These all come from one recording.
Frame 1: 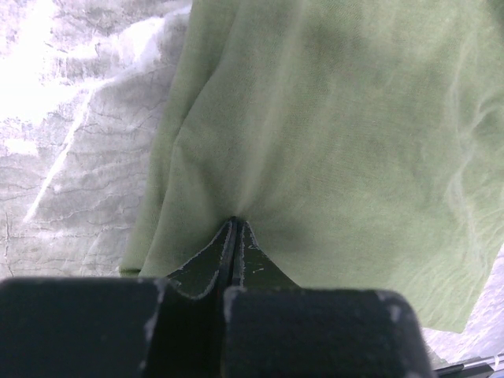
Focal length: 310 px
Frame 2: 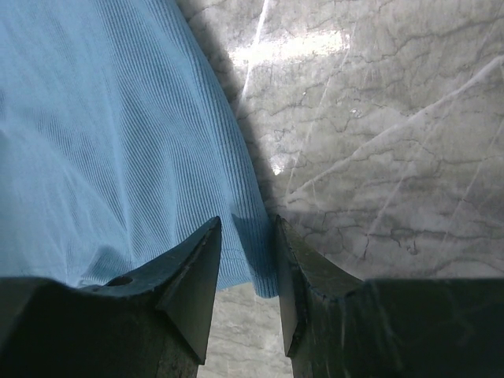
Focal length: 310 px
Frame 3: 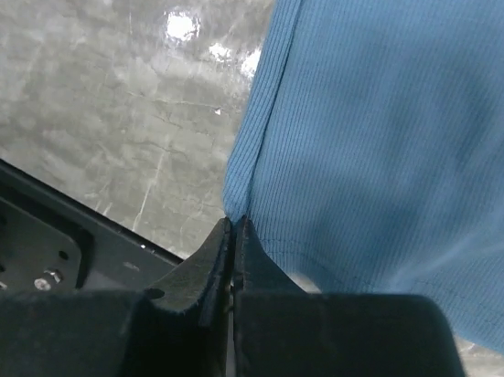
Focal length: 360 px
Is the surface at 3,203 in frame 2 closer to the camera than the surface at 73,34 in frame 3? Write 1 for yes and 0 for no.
0
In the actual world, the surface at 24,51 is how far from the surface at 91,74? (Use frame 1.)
1.9 centimeters
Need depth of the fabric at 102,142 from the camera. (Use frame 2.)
18.9 centimeters
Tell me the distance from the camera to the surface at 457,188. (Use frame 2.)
11.1 centimeters
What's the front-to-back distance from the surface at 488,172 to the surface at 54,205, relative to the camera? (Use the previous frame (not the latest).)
13.4 centimeters
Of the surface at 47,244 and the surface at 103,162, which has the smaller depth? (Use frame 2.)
the surface at 103,162
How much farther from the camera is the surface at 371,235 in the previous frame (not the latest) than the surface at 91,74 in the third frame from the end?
2.9 centimeters
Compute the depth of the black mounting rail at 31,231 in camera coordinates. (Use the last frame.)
19.3 centimeters
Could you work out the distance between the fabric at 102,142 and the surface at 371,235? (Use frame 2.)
16.2 centimeters
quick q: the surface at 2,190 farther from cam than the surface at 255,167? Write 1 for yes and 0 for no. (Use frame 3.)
1
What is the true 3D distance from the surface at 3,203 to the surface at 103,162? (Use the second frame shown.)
16.1 centimeters
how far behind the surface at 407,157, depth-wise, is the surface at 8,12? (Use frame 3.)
2.3 centimeters
